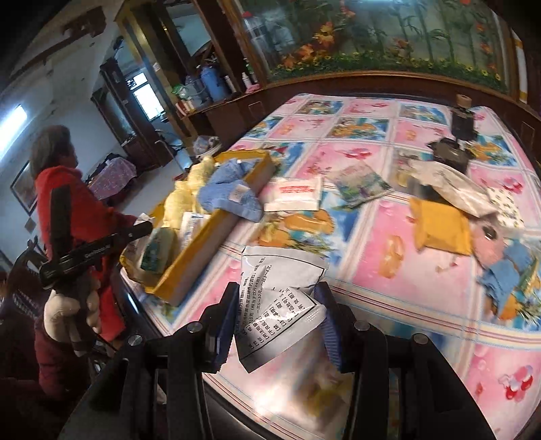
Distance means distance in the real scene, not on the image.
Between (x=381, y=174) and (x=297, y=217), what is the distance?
14.6 cm

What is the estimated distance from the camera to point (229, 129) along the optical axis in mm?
1619

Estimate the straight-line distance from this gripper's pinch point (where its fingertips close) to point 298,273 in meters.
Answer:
0.020

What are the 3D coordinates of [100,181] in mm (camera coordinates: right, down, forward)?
(-2823, -833, 2402)

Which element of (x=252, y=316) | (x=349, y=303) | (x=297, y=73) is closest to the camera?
(x=252, y=316)

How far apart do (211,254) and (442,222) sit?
29.2cm

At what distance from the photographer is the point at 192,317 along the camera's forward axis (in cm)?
23.0

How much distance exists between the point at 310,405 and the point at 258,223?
239 mm

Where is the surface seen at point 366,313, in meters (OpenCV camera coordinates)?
(0.085, 0.074, 0.171)

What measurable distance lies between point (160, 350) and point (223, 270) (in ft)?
0.658

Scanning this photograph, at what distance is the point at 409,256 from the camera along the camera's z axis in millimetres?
189

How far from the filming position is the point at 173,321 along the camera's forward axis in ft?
0.765

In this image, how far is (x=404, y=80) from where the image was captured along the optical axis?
778mm

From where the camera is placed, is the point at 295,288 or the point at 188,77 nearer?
the point at 295,288

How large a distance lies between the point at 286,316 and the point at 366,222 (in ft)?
0.589

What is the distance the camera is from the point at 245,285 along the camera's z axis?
118 mm

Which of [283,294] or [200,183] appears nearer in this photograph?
[283,294]

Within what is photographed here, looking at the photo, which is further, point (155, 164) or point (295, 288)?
point (155, 164)

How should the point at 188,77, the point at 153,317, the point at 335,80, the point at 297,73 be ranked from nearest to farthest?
the point at 153,317 < the point at 335,80 < the point at 297,73 < the point at 188,77

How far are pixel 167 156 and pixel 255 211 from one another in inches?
153.54

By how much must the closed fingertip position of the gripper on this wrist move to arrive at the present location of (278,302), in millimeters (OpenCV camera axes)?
(0, 0, -22)

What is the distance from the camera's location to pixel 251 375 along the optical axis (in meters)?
0.165

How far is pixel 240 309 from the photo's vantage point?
10.8 cm

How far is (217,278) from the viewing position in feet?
0.849

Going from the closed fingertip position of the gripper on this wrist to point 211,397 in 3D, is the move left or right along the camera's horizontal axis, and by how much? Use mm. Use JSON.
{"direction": "left", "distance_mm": 66}

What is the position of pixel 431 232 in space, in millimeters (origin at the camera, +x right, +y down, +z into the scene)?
(158, -1, 169)

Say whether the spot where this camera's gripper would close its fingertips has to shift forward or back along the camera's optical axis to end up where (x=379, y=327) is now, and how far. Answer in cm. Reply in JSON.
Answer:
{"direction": "forward", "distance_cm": 2.9}
